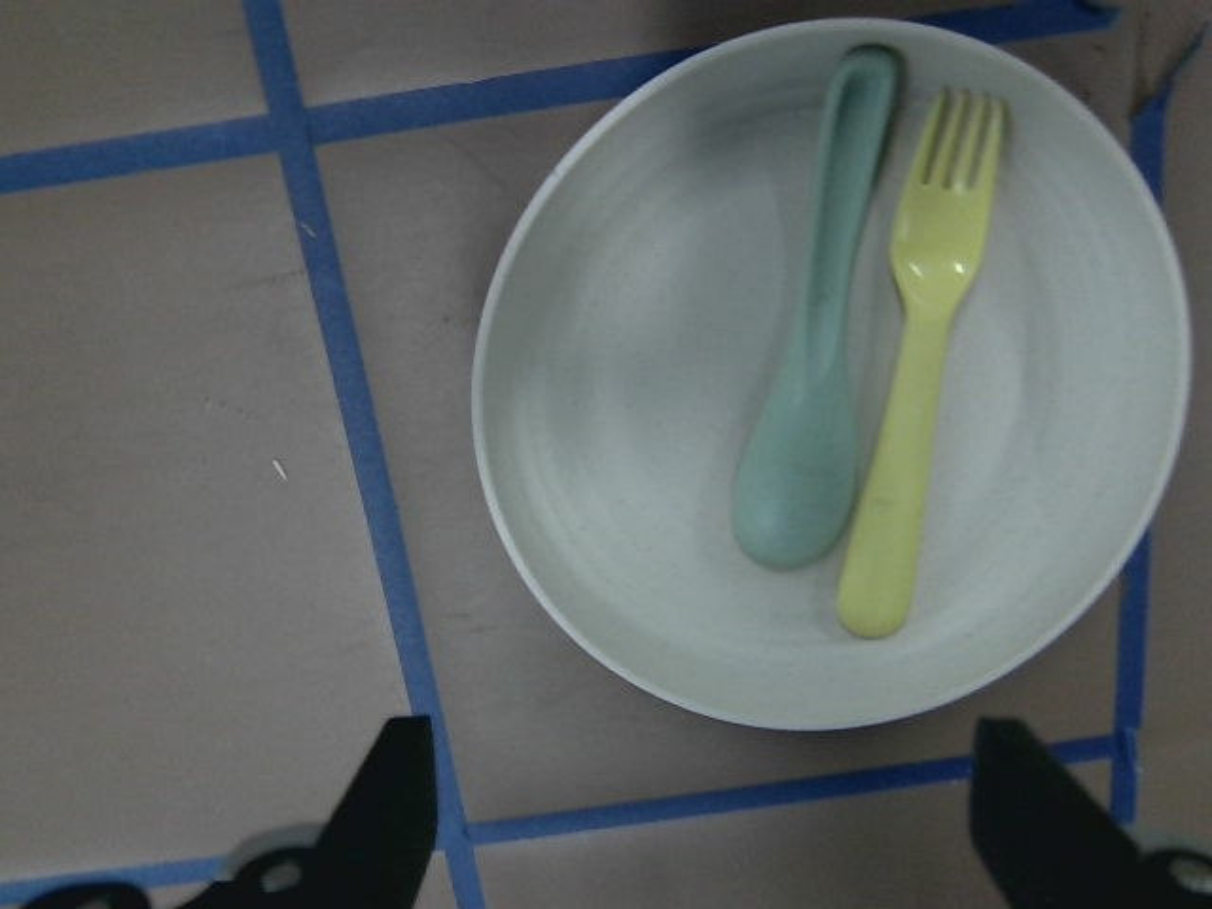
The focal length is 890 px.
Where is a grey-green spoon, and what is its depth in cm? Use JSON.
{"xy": [798, 474], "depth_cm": 26.6}
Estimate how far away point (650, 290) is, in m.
0.266
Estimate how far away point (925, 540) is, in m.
0.285
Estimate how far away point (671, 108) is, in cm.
24.0
